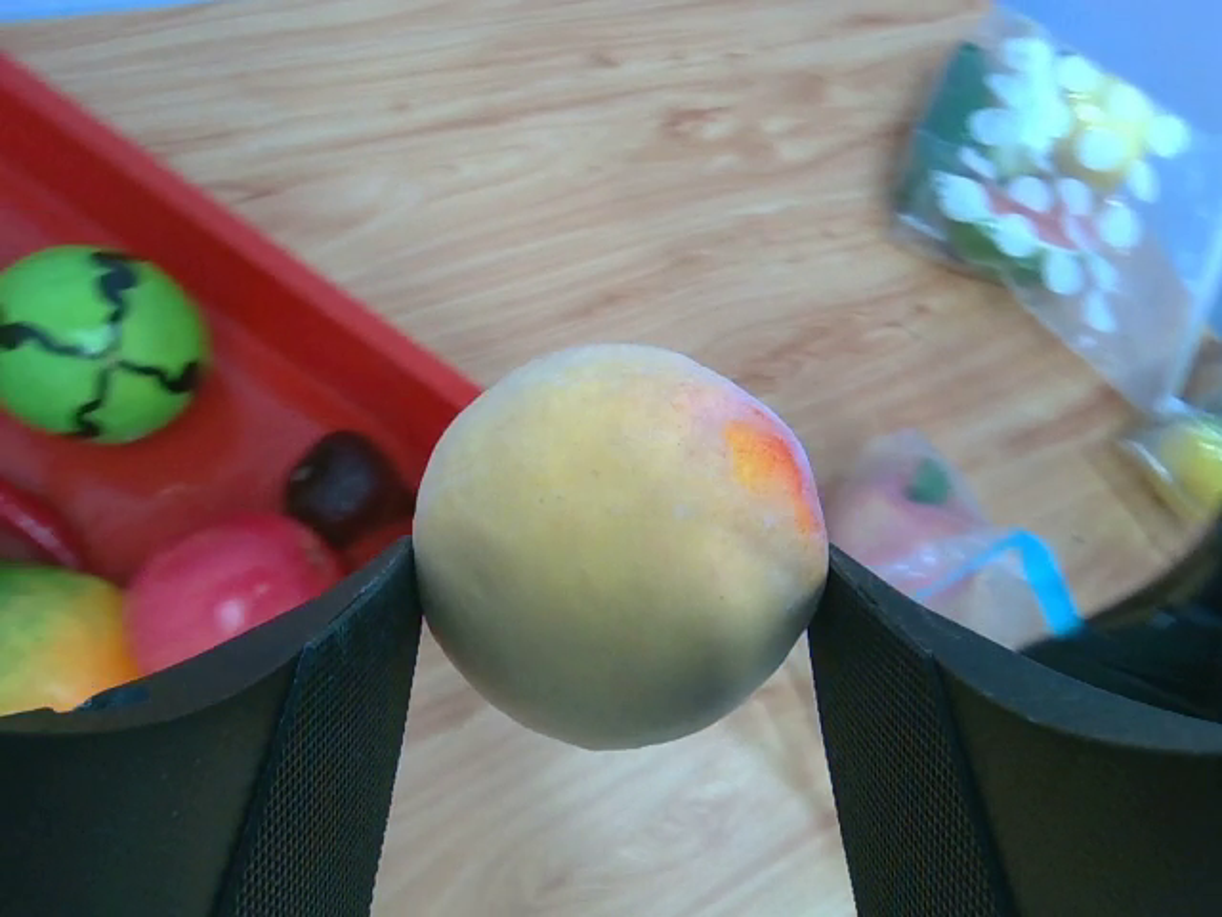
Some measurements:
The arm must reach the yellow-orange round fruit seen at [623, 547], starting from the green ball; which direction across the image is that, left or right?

right

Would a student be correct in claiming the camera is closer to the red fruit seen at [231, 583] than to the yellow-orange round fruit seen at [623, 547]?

no

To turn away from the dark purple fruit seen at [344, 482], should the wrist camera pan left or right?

right

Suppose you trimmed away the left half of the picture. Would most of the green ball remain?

no

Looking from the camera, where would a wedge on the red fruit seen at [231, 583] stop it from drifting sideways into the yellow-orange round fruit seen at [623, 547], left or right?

right

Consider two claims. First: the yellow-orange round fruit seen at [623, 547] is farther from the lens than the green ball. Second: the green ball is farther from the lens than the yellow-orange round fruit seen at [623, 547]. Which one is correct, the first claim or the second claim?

the second claim

